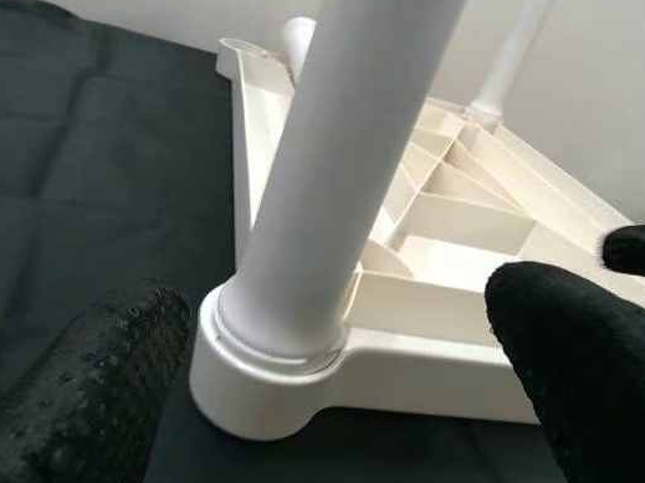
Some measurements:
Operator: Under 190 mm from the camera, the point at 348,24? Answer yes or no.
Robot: Yes.
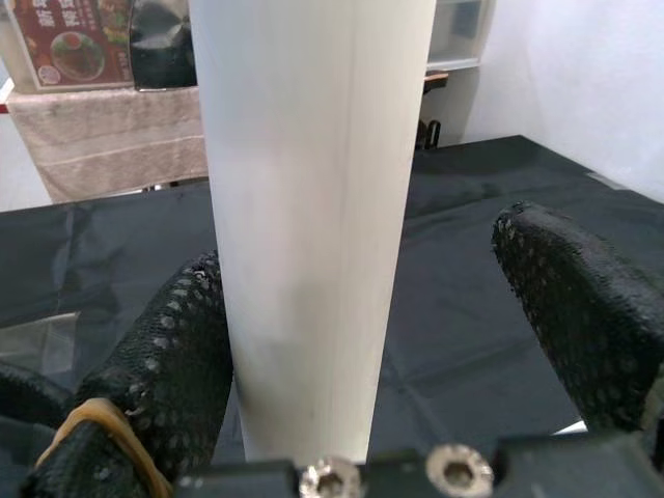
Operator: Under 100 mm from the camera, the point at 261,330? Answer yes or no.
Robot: Yes.
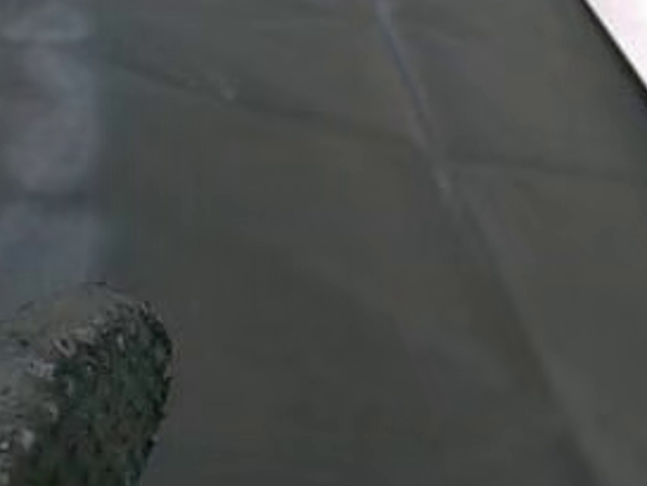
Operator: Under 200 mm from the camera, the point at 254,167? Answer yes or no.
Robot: No.
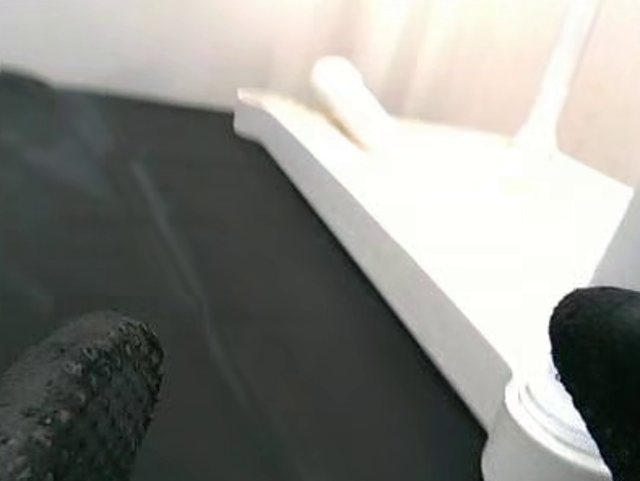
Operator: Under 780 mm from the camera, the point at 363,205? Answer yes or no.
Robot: Yes.
